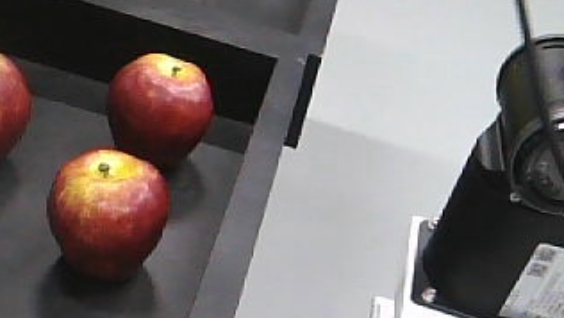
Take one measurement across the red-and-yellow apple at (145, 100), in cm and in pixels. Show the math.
Real size ≈ 7.5 cm
Endpoints: (112, 84), (206, 131)
Apparent size = sqrt((206 - 112)^2 + (131 - 84)^2) = 105 px
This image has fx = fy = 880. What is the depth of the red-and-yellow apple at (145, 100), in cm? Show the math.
Depth = focal length * real size / apparent size = 880 * 7.5 / 105 = 62.9 cm
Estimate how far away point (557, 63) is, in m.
0.466
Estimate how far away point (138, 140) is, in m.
0.648
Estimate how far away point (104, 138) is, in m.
0.692
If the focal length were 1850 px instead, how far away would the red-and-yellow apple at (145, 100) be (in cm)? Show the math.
Depth = focal length * real size / apparent size = 1850 * 7.5 / 105 = 132.1 cm
